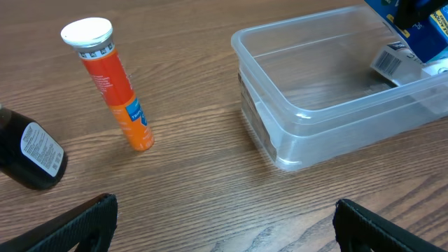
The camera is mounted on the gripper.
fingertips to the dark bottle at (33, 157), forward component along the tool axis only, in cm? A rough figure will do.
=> 10 cm
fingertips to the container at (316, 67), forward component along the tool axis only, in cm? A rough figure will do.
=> 29 cm
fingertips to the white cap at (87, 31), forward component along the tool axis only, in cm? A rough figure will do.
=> 10 cm
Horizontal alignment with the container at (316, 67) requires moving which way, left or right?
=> Right
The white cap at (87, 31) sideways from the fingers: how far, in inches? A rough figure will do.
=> 4 in left
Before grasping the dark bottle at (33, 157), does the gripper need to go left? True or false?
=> True
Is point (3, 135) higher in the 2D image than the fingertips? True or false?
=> True
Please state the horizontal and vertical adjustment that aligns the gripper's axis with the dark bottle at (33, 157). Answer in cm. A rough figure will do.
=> 17 cm left, 4 cm down
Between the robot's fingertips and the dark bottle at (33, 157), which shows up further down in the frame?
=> The robot's fingertips
